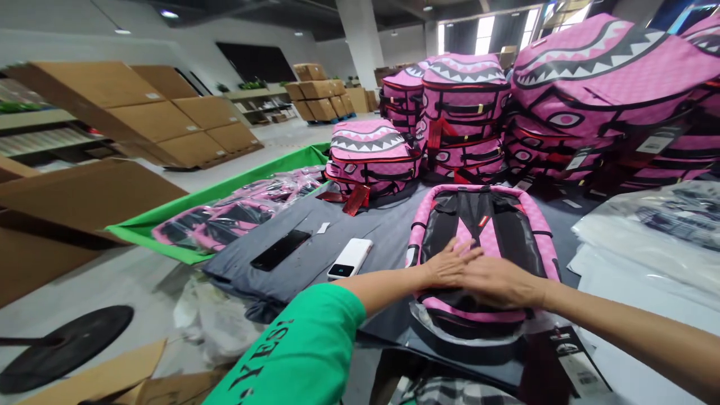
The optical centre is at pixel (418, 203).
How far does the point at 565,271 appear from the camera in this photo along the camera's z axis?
0.44 metres

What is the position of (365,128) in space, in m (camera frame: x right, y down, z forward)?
(-0.239, -0.448, 0.793)

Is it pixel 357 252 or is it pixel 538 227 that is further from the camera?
pixel 357 252

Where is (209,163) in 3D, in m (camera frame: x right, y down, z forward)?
(-4.068, -1.049, 3.420)

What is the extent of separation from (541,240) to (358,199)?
582 mm

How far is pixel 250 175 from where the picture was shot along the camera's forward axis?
1659 millimetres

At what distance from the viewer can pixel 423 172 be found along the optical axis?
89.1 centimetres

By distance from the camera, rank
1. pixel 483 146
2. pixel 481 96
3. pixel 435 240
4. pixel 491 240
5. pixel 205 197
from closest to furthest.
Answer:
pixel 491 240 < pixel 435 240 < pixel 481 96 < pixel 483 146 < pixel 205 197

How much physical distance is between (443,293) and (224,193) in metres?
2.00

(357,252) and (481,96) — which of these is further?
(481,96)

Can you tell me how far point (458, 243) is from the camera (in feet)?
1.44

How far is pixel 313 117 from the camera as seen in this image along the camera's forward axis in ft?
16.76

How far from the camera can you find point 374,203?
70.1 centimetres

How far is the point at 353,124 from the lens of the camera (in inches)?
32.03

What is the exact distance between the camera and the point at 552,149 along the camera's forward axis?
62.4 centimetres

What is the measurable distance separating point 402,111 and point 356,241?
2.994 ft

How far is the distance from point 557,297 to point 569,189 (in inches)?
25.25

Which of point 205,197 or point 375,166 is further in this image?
point 205,197

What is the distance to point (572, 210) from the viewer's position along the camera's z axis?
2.054 ft

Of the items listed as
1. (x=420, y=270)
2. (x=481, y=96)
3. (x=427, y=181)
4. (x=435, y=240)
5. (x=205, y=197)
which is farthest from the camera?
(x=205, y=197)

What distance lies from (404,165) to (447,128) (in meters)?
0.24

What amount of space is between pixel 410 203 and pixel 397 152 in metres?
0.30

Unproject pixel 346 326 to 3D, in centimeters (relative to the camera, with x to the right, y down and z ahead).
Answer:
(-8.2, 18.3, 19.8)
